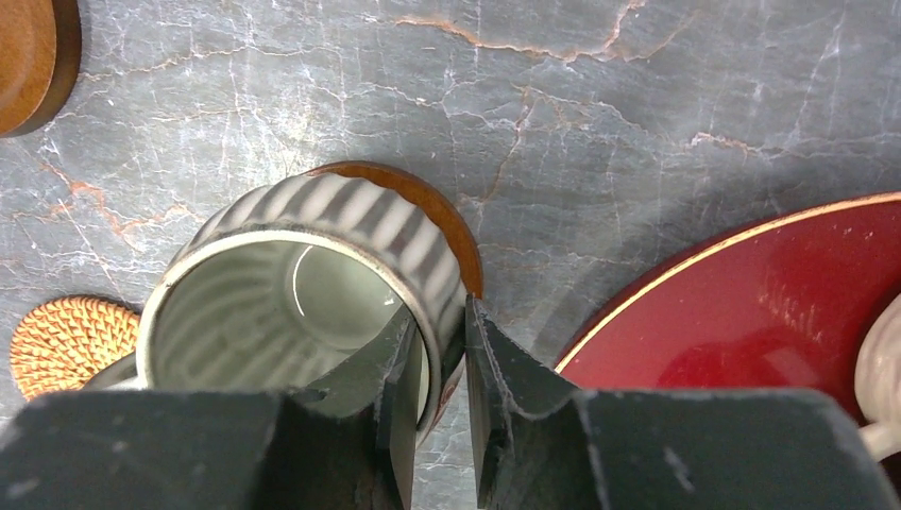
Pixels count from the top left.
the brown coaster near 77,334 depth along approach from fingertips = 3 centimeters
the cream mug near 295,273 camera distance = 19 centimeters
